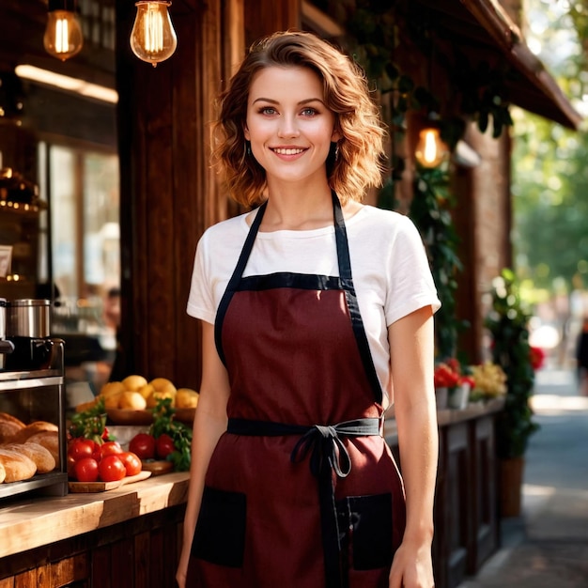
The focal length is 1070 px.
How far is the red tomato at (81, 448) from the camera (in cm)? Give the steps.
Edges: (67, 450), (95, 450)
Actual size: about 8.6 cm
Size in pixels = 95 - 67 = 28 px
Distance = focal length * actual size / size in pixels = 1070 * 8.6 / 28 = 328.6 cm
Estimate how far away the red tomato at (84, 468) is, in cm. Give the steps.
Edges: (86, 457), (86, 482)
Actual size: about 7.5 cm
Size in pixels = 482 - 457 = 25 px
Distance = focal length * actual size / size in pixels = 1070 * 7.5 / 25 = 321.0 cm
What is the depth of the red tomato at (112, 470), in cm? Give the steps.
Edges: (98, 469), (126, 469)
Actual size: about 8.3 cm
Size in pixels = 126 - 98 = 28 px
Distance = focal length * actual size / size in pixels = 1070 * 8.3 / 28 = 317.2 cm
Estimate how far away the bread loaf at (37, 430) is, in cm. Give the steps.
Edges: (13, 441), (57, 427)
Actual size: about 14.0 cm
Size in pixels = sqrt((57 - 13)^2 + (441 - 427)^2) = 46 px
Distance = focal length * actual size / size in pixels = 1070 * 14.0 / 46 = 325.7 cm
